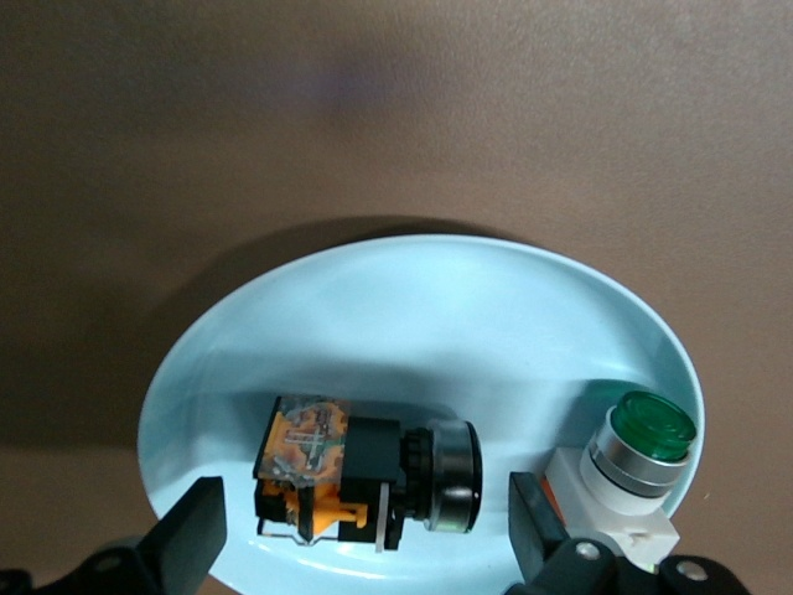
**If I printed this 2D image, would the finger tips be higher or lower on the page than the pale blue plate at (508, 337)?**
Lower

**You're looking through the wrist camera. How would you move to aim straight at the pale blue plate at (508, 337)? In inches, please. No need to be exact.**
2 inches to the right, 2 inches up

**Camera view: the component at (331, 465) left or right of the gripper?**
Left

